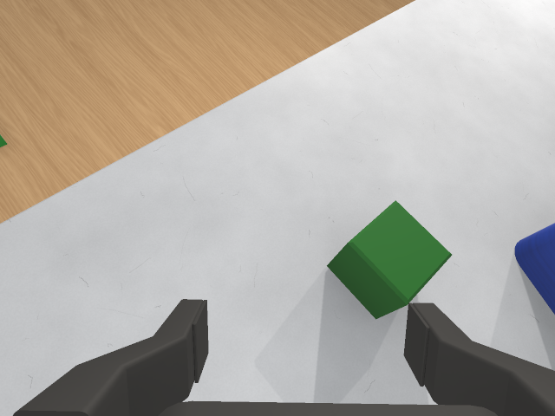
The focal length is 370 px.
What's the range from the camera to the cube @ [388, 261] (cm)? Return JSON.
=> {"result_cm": 16.9}
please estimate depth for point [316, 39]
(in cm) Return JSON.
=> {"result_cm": 151.9}
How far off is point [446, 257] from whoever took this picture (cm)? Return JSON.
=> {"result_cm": 17.5}
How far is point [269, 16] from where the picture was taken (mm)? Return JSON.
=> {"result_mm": 1535}
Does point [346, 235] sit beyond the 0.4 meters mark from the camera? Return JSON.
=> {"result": false}
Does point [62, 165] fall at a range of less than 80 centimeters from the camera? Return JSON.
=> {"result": false}
